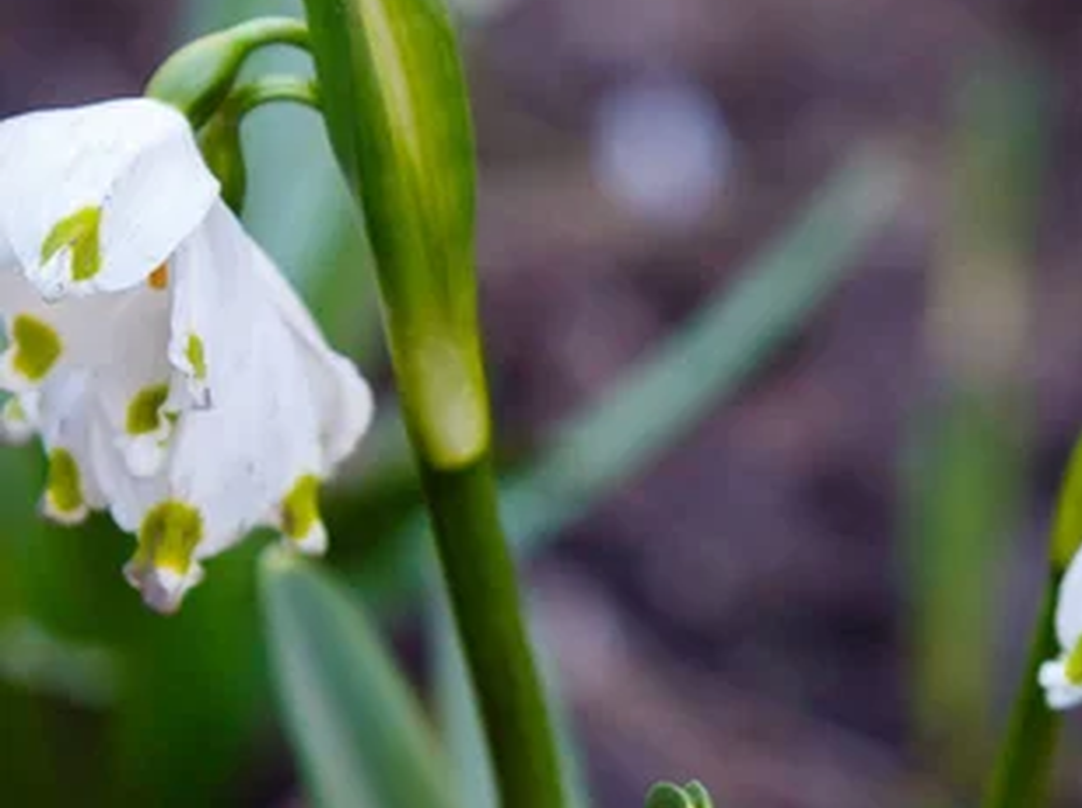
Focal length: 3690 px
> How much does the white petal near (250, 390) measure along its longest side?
~21 mm.
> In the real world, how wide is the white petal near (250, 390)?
~11 mm.
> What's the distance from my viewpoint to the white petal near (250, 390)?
~243 mm.
